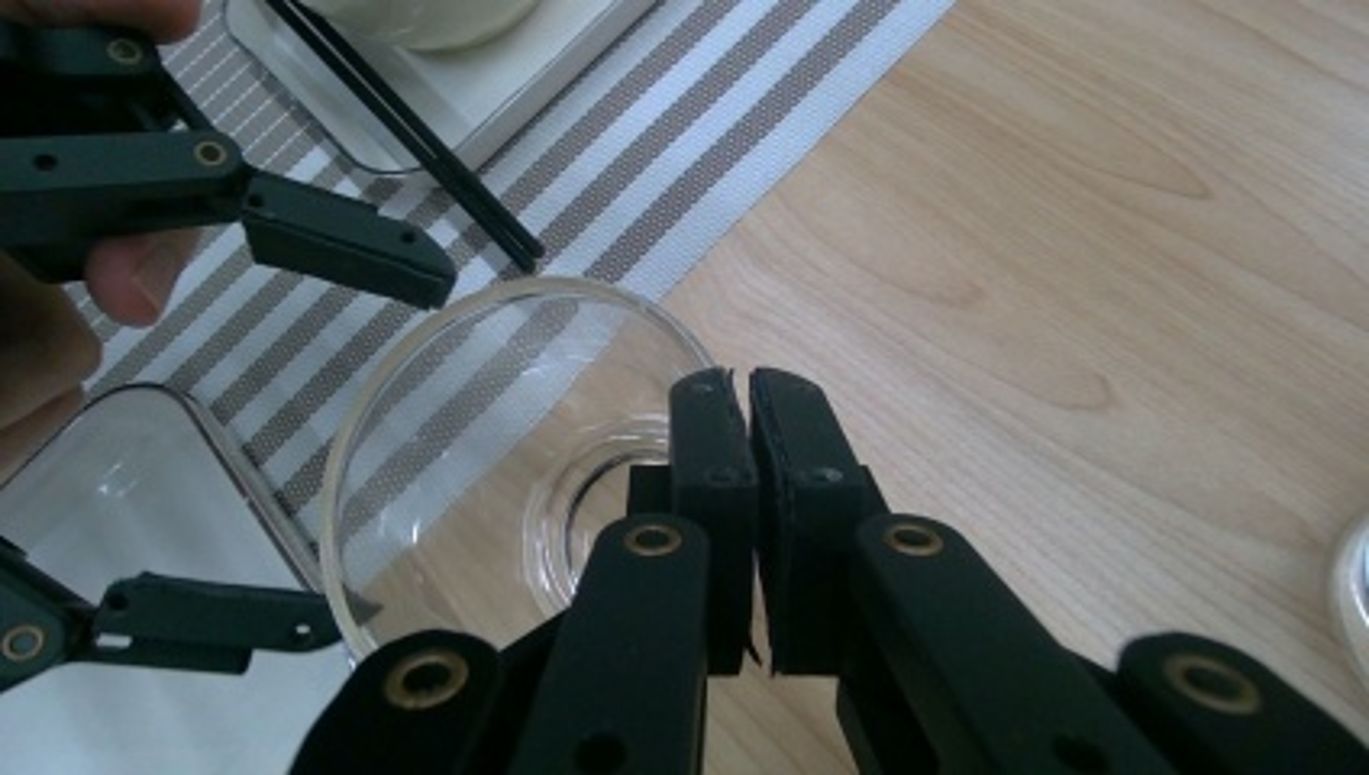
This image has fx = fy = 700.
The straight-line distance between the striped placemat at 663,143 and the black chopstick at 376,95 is 9.6 centimetres.
